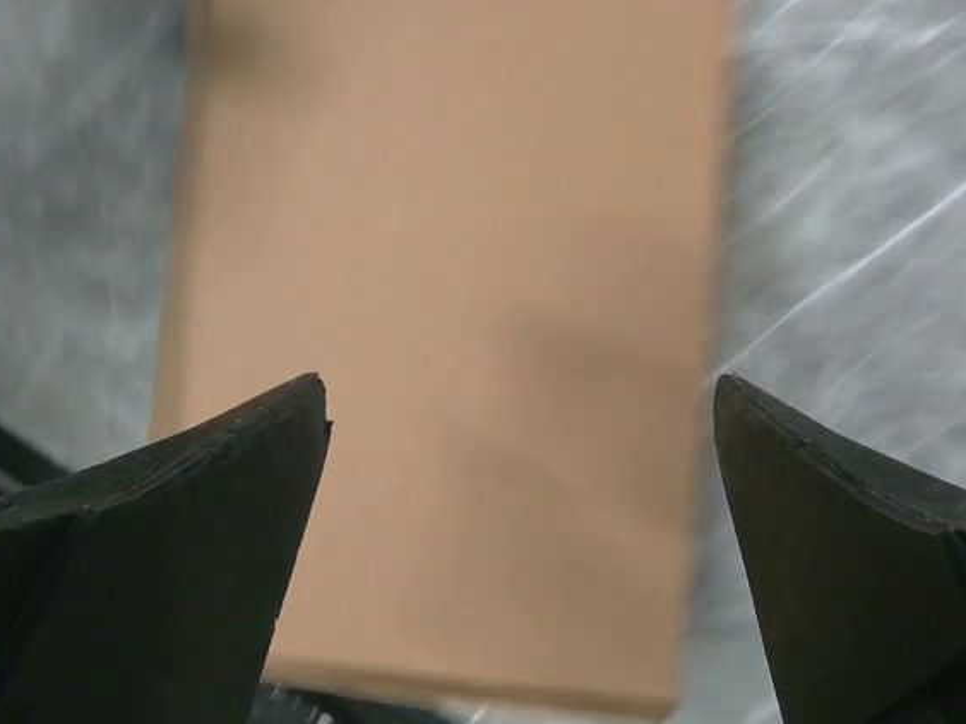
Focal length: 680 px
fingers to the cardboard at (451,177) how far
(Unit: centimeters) 10.5 cm
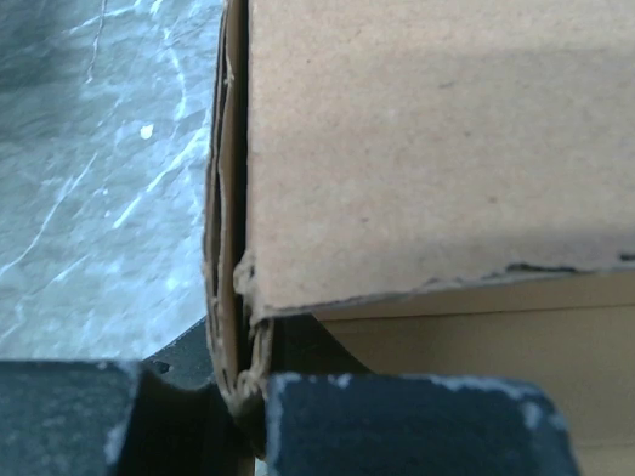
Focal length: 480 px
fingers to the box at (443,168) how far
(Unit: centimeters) 8.9 cm
